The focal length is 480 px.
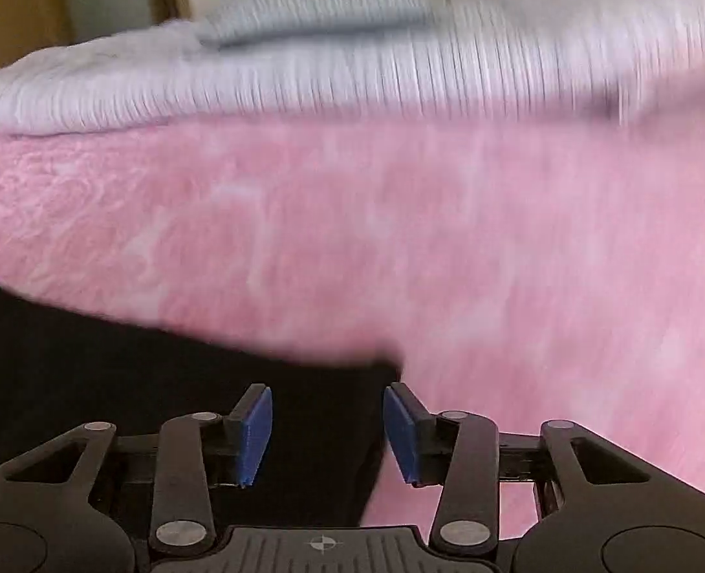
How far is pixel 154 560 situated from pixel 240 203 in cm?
49.6

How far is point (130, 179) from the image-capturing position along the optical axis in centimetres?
59.8

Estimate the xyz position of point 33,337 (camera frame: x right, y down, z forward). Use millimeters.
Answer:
(-252, 42, 319)

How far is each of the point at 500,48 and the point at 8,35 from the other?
2.297m

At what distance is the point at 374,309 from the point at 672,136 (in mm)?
589

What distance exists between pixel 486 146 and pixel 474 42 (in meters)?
0.189

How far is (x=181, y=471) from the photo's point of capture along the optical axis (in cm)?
7.2

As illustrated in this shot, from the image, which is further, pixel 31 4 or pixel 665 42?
pixel 31 4

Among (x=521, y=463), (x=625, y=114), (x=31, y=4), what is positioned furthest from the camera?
(x=31, y=4)

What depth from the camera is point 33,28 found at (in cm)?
176.9

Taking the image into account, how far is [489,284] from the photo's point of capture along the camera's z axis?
1.245 feet

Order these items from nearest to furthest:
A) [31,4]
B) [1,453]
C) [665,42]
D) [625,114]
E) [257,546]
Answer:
[257,546] → [1,453] → [665,42] → [625,114] → [31,4]

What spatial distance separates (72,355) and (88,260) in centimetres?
19.0

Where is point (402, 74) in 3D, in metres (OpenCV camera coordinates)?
(0.078, -0.316, 0.668)

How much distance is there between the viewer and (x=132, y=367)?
11.52 inches

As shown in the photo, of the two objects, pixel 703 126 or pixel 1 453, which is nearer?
pixel 1 453

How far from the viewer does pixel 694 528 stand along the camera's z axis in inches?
1.96

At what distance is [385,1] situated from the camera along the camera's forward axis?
2.429 ft

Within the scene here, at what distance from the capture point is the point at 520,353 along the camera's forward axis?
1.038 feet

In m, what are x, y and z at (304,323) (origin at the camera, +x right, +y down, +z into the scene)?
(-0.036, 0.027, 0.359)

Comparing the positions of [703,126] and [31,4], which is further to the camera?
[31,4]

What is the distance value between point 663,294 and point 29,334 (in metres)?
0.525

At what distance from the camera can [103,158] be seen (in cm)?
67.4
